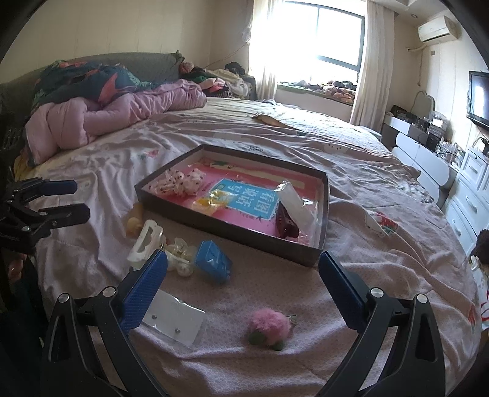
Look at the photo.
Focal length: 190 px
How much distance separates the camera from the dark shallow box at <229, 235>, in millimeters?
about 238 mm
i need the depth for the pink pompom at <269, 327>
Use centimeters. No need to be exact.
about 13 cm
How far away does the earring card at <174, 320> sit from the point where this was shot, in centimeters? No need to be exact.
about 15 cm
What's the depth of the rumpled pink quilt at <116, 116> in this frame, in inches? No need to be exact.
about 26 in
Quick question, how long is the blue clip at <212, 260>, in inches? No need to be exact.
about 2 in
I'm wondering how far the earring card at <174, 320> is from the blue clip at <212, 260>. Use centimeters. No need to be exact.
about 7 cm
